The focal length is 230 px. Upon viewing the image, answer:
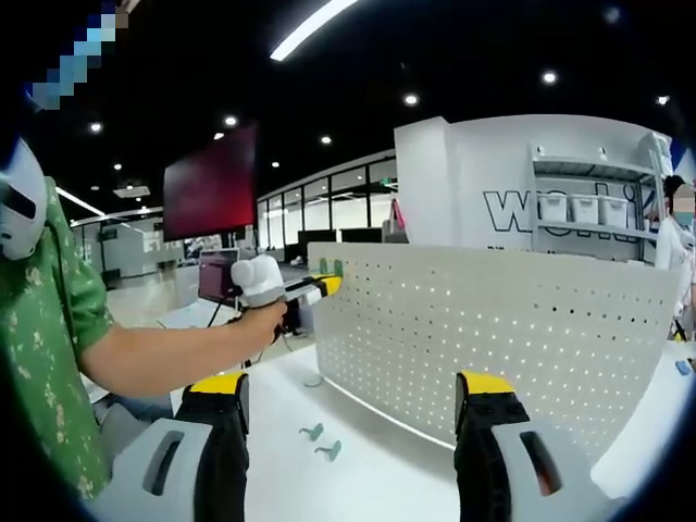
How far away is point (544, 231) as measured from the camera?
1.765 metres

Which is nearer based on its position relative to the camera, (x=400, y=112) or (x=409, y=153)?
(x=409, y=153)

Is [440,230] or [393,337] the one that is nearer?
[393,337]

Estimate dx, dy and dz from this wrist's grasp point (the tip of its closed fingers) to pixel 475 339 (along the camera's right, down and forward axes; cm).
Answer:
(16.0, 4.3, 14.9)

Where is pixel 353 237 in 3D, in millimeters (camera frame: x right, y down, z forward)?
(28, -544, 3930)

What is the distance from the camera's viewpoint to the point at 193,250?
158.61 inches

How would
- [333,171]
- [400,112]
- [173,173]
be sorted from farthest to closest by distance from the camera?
1. [333,171]
2. [400,112]
3. [173,173]

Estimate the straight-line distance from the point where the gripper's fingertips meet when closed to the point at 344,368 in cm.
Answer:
41.8

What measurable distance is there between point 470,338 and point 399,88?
3.146 metres

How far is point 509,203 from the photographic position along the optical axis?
6.685 feet

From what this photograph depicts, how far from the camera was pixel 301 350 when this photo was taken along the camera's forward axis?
74.5 centimetres

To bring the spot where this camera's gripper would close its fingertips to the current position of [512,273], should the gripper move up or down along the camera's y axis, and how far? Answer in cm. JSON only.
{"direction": "up", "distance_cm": 5.0}

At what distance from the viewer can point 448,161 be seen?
7.453 feet

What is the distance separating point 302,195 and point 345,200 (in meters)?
1.303

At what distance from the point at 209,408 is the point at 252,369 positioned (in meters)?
0.654

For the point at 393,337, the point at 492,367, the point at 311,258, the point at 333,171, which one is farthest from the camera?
the point at 333,171

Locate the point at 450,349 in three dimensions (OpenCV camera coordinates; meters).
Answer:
(0.147, 0.120, 0.307)

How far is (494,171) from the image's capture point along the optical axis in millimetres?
2088

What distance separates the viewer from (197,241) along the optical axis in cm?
396.8

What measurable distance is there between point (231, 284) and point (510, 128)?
9.852 feet

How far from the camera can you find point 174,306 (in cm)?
347.7

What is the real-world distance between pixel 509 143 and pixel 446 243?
146.9 cm

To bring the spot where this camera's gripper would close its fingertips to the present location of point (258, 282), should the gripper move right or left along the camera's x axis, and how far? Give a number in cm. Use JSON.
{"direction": "left", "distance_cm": 15.1}

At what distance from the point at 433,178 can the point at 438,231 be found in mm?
619

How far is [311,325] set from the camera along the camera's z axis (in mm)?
2633

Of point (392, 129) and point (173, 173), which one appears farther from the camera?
point (392, 129)

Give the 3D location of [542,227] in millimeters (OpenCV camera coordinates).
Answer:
(1995, -437, 1777)
